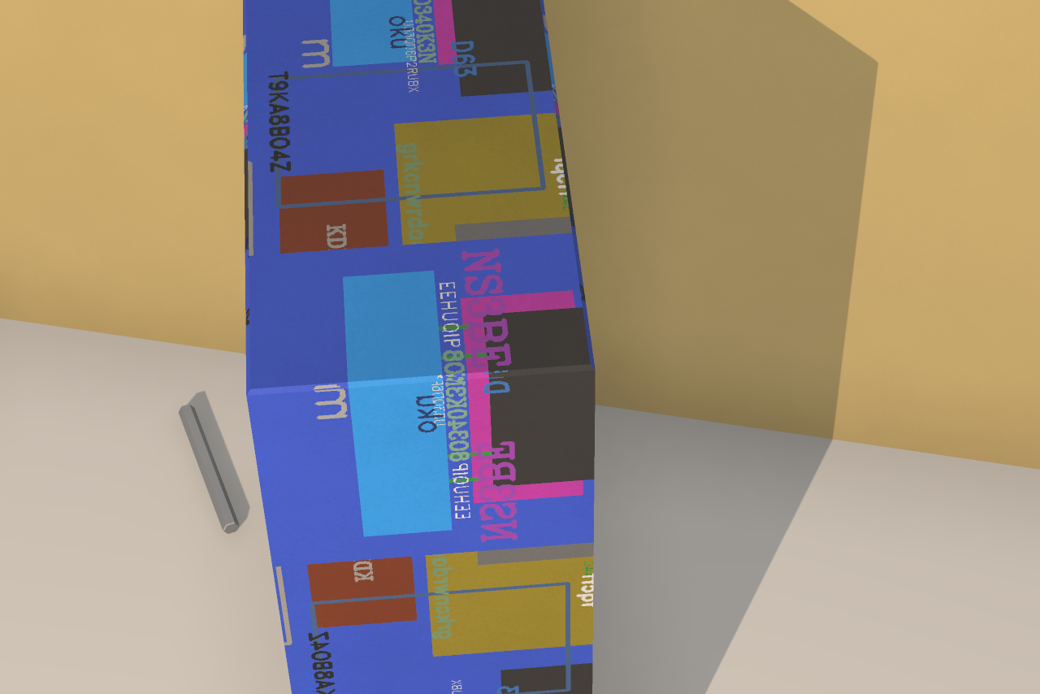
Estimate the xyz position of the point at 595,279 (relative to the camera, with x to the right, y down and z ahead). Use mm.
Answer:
(21, -18, 661)

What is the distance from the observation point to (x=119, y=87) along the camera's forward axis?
0.644 meters

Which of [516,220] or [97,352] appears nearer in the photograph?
[516,220]

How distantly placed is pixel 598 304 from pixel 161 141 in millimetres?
127

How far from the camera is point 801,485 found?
677 mm

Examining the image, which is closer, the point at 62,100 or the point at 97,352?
the point at 62,100

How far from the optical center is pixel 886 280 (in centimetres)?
63.8

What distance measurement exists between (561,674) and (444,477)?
71mm

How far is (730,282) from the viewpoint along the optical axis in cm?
65.0

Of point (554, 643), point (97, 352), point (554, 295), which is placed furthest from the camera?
point (97, 352)

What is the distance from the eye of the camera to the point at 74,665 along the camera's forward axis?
0.640 m

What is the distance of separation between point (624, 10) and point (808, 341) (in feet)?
0.395

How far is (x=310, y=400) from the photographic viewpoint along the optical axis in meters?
0.438

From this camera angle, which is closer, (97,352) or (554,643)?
(554,643)

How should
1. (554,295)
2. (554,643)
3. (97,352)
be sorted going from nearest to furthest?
1. (554,295)
2. (554,643)
3. (97,352)

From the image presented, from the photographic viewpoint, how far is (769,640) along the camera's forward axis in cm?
64.2

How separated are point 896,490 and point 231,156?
0.676ft

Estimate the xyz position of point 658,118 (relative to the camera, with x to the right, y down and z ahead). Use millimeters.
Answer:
(35, -58, 612)

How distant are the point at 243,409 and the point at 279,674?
94 mm

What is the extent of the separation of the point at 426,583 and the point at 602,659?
0.167 m

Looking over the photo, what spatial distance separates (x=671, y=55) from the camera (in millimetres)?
596

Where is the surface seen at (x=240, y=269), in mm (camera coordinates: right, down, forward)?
(-80, -22, 688)

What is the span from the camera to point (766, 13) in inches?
22.86
